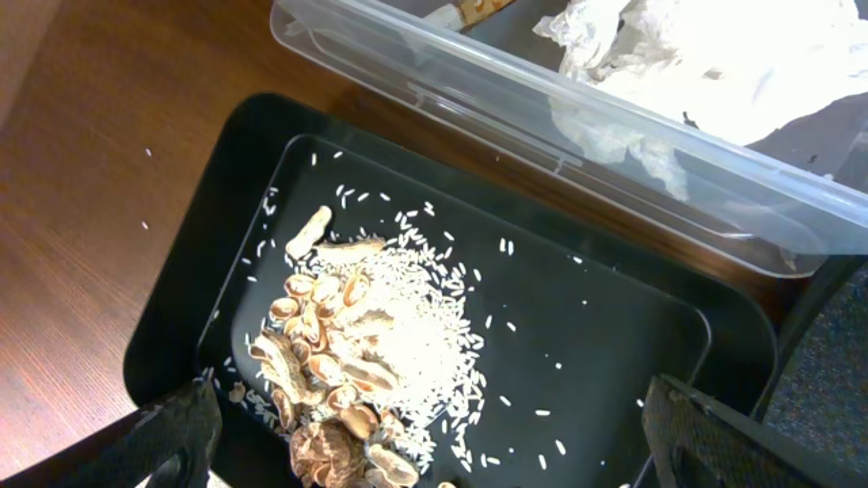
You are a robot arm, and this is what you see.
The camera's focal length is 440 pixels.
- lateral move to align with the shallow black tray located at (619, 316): 0.086 m to the right
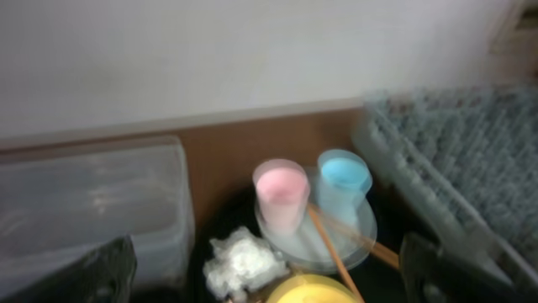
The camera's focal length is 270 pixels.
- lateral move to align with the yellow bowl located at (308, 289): 0.047 m to the right
